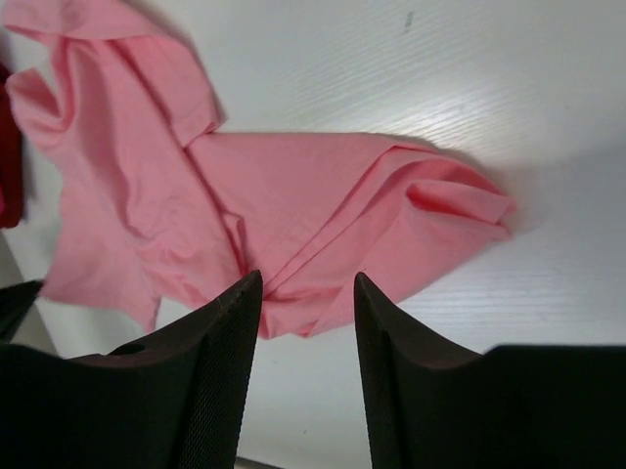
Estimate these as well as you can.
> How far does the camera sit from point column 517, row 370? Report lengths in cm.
3.3cm.
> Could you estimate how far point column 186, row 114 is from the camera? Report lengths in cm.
The depth is 31.9cm.
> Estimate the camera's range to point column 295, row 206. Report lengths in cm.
It's 28.4cm away.
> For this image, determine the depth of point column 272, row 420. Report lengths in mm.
It's roughly 382mm from the lens.
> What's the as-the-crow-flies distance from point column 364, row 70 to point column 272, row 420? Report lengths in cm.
Around 33.2cm, point to point.
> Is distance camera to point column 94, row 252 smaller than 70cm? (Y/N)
Y.
